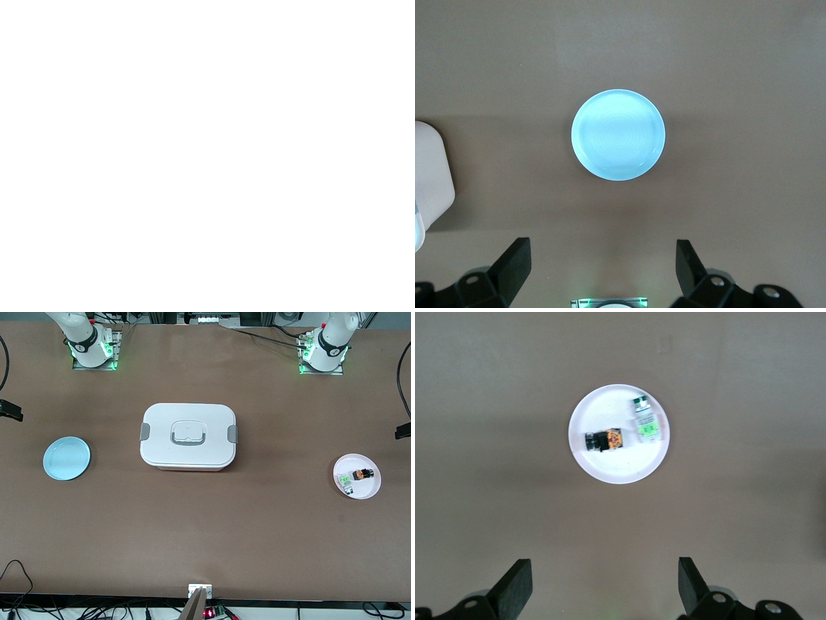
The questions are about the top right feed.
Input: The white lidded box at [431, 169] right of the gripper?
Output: No.
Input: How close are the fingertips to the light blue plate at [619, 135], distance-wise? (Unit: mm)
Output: I estimate 352 mm.
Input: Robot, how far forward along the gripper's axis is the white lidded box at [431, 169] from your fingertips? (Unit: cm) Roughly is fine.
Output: Looks like 28 cm.
